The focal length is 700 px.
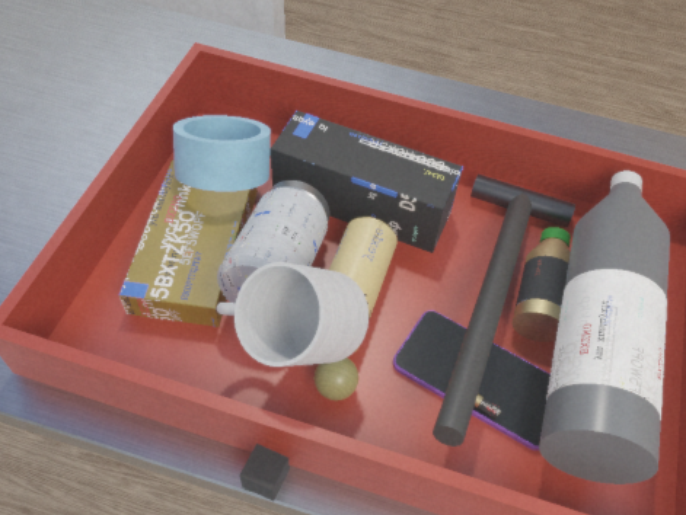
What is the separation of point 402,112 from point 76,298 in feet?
1.276

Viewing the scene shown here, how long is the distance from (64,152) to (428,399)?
49.2 cm

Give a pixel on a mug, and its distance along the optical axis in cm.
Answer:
(293, 314), 60.7 cm

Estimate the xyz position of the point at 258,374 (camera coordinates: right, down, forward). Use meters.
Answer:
(-0.077, 0.108, 0.640)

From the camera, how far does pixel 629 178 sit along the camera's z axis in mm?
693

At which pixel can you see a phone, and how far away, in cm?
(498, 384), 63.3 cm

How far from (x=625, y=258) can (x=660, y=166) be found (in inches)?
6.97

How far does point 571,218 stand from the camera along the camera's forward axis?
76.3 cm

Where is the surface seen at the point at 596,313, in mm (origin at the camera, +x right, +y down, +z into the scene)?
(209, 46, 566)

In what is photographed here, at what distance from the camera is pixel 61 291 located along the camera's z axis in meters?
0.655

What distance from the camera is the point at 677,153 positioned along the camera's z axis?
0.834 metres

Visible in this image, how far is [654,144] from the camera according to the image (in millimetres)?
841

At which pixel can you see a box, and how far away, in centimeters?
(369,178), 68.8 centimeters

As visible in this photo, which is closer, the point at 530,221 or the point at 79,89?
the point at 530,221

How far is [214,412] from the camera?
0.551 meters

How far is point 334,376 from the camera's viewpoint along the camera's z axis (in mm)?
600

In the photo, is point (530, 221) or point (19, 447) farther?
point (19, 447)

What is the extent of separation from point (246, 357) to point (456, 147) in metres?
0.333

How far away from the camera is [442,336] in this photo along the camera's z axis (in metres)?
0.661
